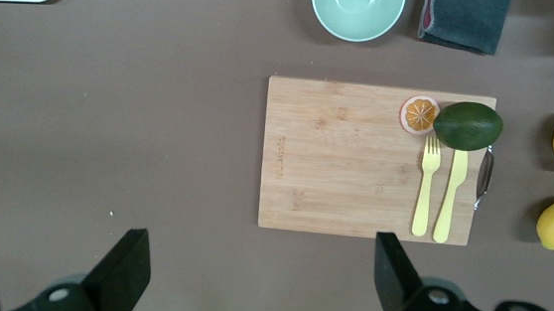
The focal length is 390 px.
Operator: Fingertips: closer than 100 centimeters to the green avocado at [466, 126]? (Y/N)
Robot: Y
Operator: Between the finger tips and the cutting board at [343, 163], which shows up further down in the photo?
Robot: In the photo, the finger tips appear further down.
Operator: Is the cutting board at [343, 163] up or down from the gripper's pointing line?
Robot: You'd move down.
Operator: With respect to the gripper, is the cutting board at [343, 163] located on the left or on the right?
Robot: That's right.
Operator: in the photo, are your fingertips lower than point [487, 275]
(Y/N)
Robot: N.
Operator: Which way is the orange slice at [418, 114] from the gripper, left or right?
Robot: It's right for the orange slice at [418, 114].
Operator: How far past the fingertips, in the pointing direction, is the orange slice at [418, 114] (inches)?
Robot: The orange slice at [418, 114] is 15.2 inches ahead.
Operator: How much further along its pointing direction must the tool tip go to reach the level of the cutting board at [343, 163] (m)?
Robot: 0.400 meters along the approach axis.
